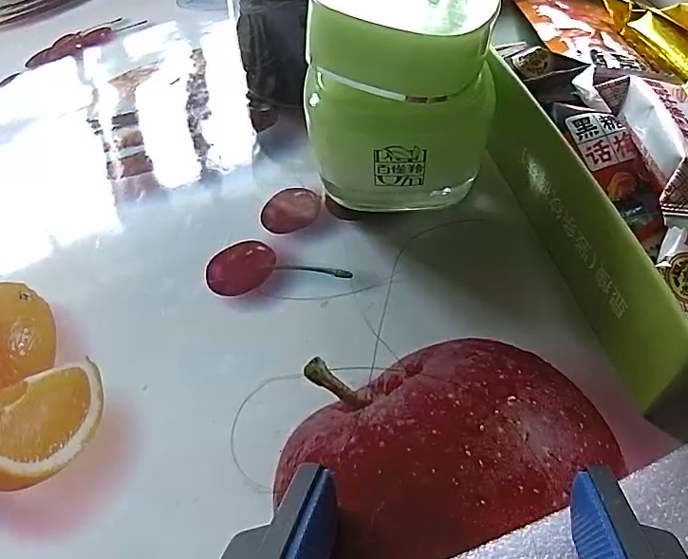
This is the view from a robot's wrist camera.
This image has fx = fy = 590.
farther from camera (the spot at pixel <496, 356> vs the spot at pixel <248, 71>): The spot at pixel <248, 71>
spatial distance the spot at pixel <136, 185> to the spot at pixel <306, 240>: 6.9 cm
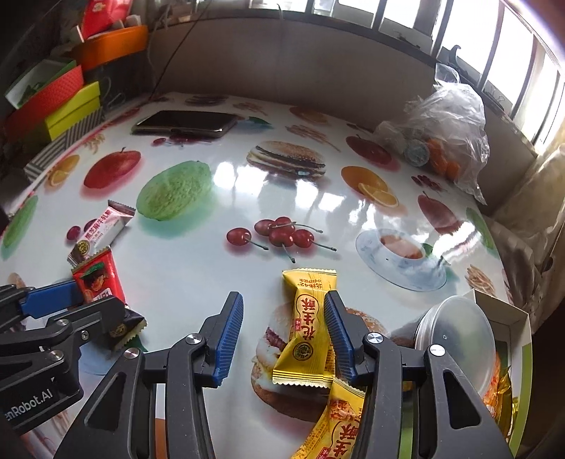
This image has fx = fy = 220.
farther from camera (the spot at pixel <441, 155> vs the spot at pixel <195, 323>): The spot at pixel <441, 155>
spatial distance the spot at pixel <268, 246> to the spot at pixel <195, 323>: 7.9 cm
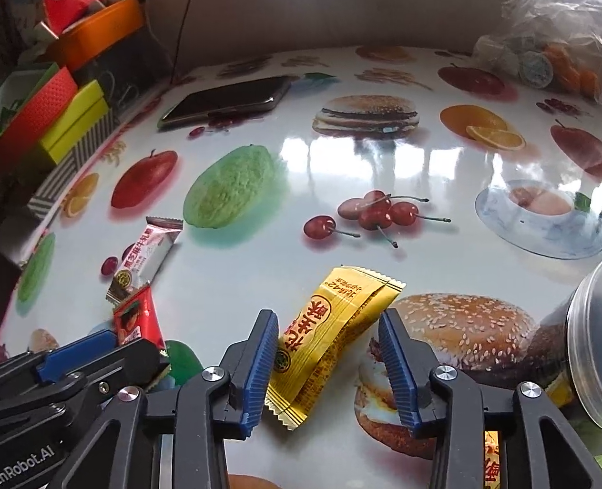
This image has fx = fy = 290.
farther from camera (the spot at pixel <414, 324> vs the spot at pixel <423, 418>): The spot at pixel <414, 324>
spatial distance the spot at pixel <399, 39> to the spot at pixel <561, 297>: 42.7 cm
